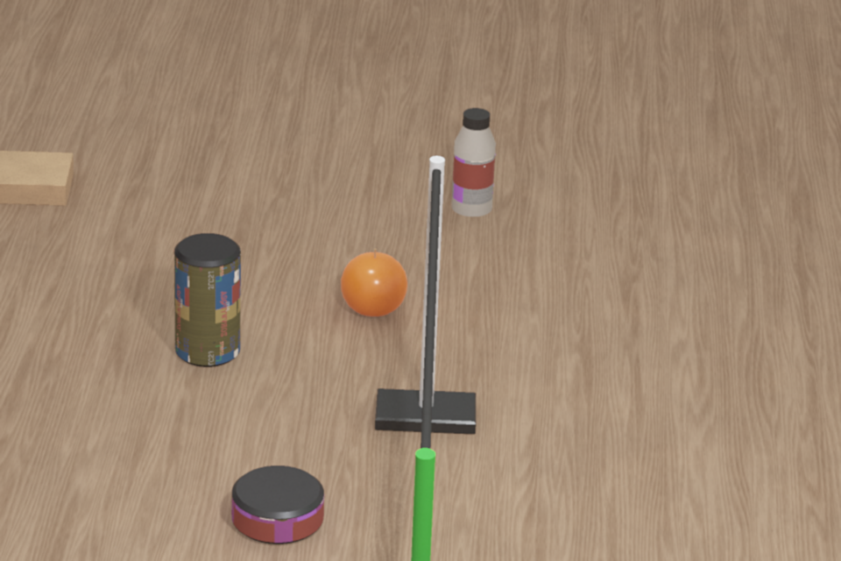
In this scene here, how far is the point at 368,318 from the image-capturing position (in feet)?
9.414

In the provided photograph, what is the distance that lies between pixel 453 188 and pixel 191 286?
1.465ft

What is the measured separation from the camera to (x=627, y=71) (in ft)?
11.194

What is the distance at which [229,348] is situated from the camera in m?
2.771

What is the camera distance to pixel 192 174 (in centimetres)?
313.2

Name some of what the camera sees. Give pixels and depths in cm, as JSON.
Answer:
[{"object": "bottle", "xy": [474, 165], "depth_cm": 303.8}]

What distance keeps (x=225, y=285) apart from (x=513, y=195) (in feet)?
1.640

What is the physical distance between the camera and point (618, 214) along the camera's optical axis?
3.088 metres

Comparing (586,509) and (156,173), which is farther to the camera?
(156,173)

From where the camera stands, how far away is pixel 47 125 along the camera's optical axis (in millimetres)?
3225

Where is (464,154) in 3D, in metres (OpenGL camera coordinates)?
(0.049, 0.138, -3.035)

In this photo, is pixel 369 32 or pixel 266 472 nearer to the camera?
pixel 266 472

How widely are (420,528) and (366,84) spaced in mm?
1122

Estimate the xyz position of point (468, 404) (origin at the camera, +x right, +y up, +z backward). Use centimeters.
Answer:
(4.7, -12.1, -270.4)

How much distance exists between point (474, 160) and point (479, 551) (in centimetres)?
64.3

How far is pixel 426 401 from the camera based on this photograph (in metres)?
2.401

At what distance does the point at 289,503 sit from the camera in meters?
2.509

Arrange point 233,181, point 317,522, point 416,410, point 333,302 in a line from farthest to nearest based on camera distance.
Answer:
point 233,181, point 333,302, point 416,410, point 317,522
